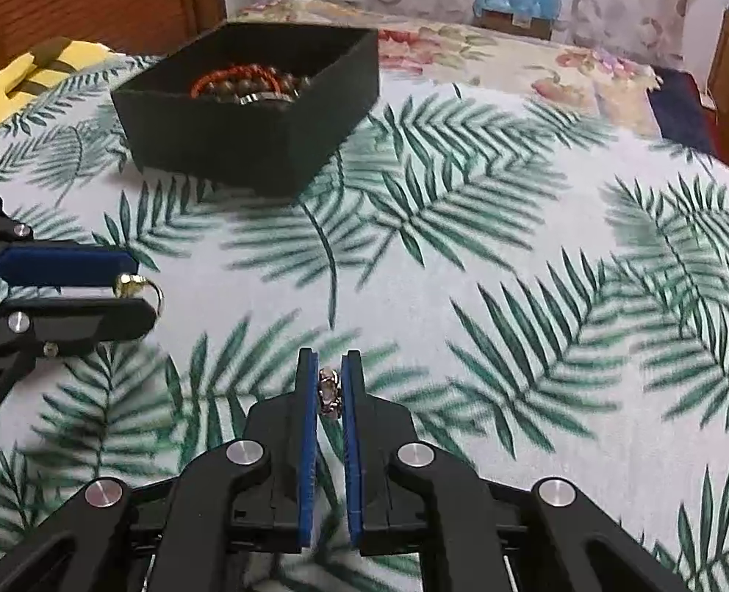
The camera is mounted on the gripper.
Input: What depth would a depth sensor at the camera report for the point at (370, 306)? Reply in plain English.
Output: Its depth is about 192 mm.
Input: Depth reading at the point at (580, 89)? Reply in plain English.
Output: It's about 957 mm away.
Input: Depth estimate for the point at (644, 40), please. Reply in plain English.
Output: Roughly 1497 mm from the viewpoint.
Input: Compared with the point at (257, 314), is the point at (555, 179) closer to the camera? (Y/N)
Output: N
Input: Please determine whether the point at (608, 469) is closer to the camera than the point at (616, 145). (Y/N)
Output: Y
Input: How much is the distance from the point at (608, 469) to the point at (580, 89)? Reply in plain English.
Output: Somewhere around 1095 mm.
